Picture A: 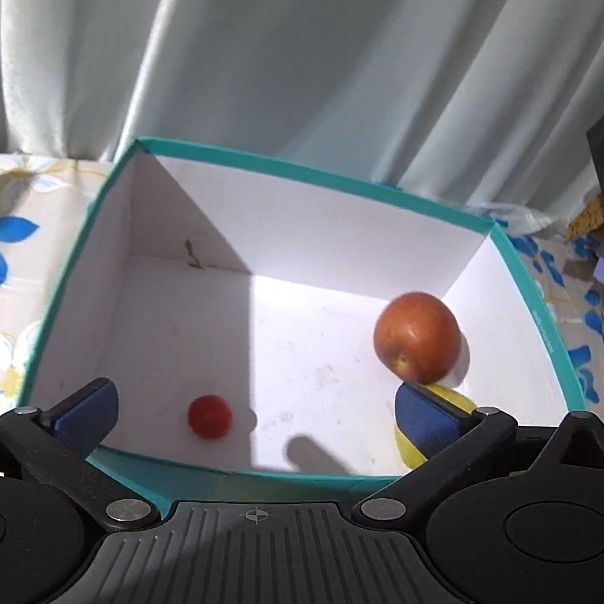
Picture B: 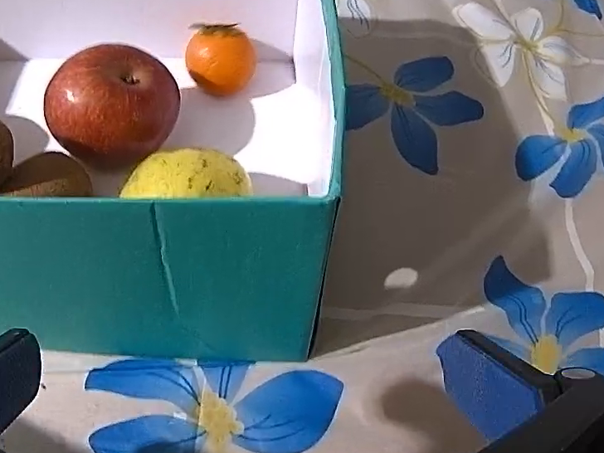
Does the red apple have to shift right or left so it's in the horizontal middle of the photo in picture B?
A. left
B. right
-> B
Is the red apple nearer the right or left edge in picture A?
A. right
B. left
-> A
